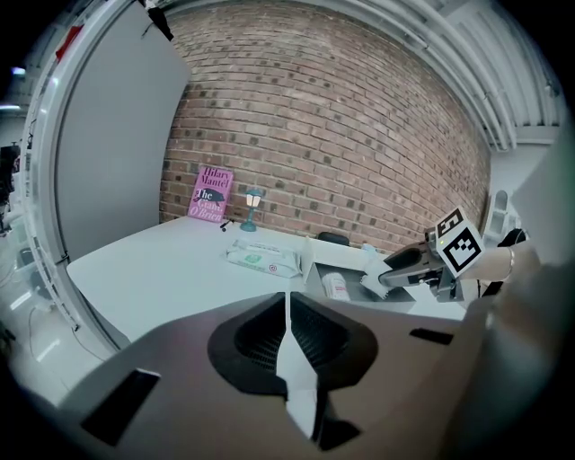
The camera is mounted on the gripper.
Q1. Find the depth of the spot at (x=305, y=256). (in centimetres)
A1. 36.5 centimetres.

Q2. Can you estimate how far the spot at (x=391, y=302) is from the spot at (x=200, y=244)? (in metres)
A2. 0.494 metres.

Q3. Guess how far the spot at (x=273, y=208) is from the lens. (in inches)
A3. 25.8 inches.

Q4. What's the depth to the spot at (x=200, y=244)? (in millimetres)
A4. 365 millimetres.

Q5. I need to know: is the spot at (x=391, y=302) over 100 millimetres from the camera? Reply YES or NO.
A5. YES.

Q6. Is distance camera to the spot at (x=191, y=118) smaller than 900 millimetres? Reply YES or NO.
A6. YES.

